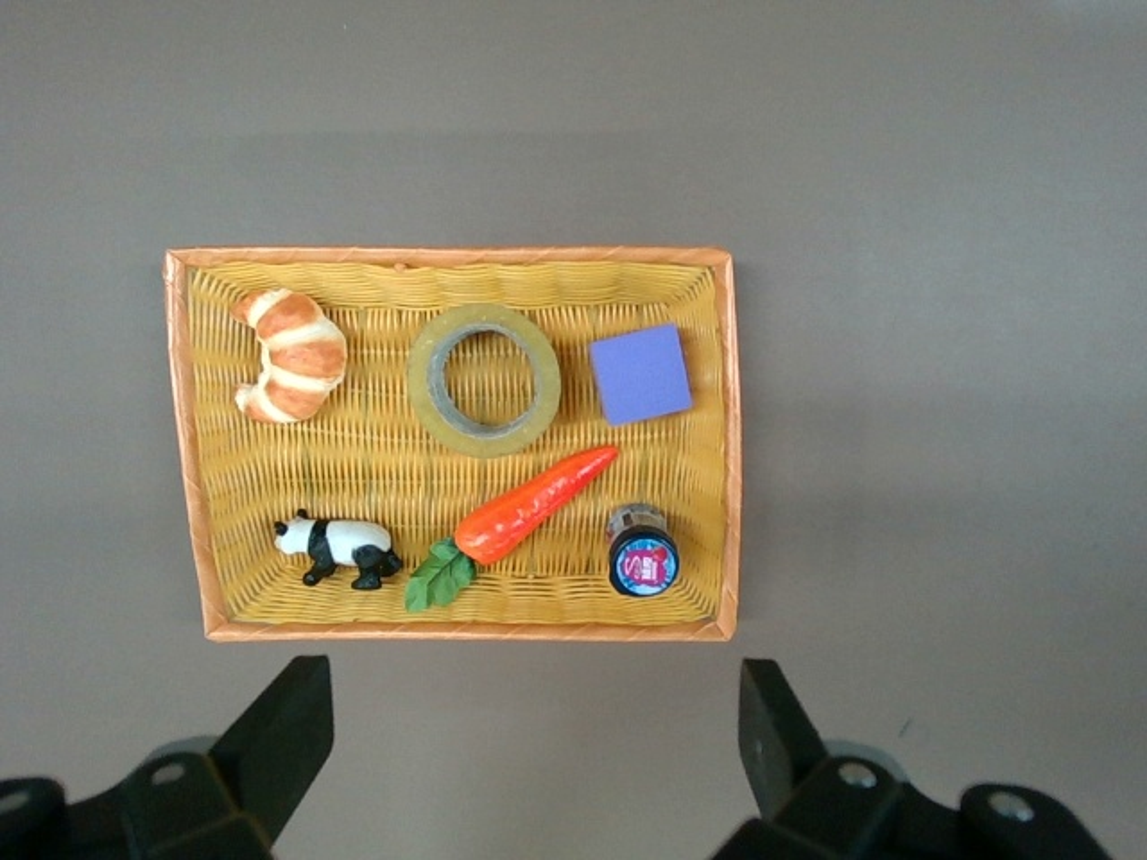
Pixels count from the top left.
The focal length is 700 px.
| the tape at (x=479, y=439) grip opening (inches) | 4.3 |
